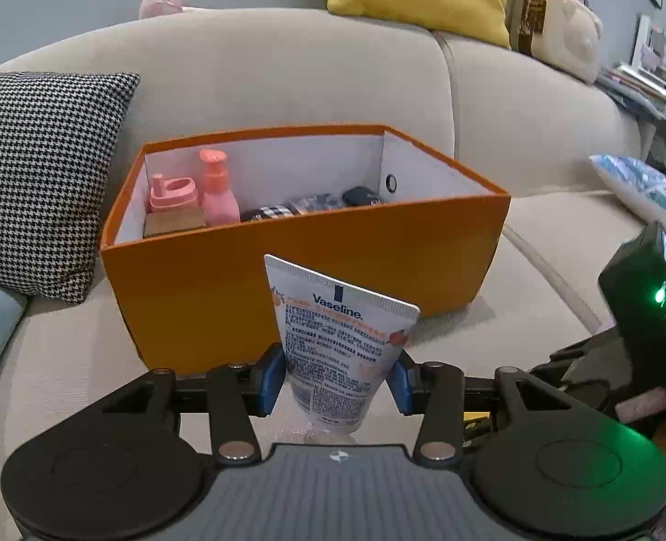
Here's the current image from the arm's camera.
The distance between the lens and the spot at pixel <463, 494> is 4.7 cm.
The spot at pixel <467, 186> is at a depth of 28.8 cm.
Straight-line distance, the spot at pixel <467, 186> to the spot at pixel <184, 131>: 31.5 cm.
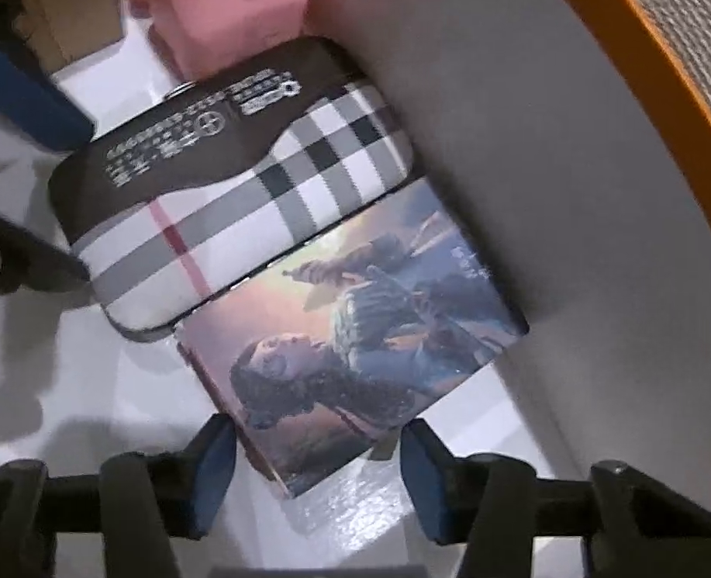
The distance between the lens and the spot at pixel <114, 101> is 17.2 cm.
The spot at pixel <325, 141> is at a depth of 15.7 cm.
Straight-line distance, the spot at pixel <325, 141> to the spot at pixel <192, 68>: 5.2 cm.
